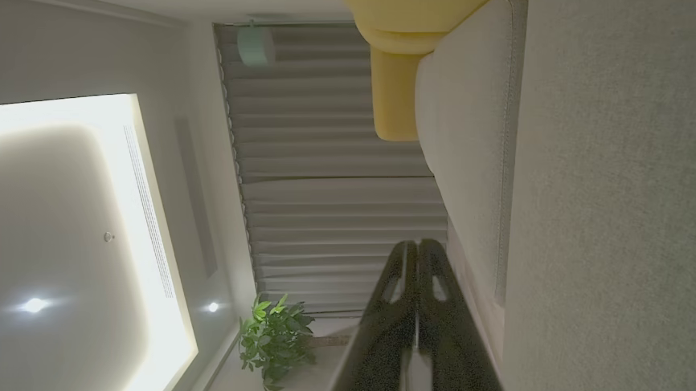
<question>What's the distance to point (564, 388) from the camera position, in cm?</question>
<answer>24.6 cm.</answer>
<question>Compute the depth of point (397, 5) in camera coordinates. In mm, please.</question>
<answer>953 mm.</answer>
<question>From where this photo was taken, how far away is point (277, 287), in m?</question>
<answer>4.455 m.</answer>
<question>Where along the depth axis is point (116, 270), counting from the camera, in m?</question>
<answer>2.955 m.</answer>
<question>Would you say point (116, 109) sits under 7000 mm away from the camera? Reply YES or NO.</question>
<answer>YES.</answer>
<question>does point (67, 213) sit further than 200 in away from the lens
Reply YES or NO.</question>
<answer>NO.</answer>
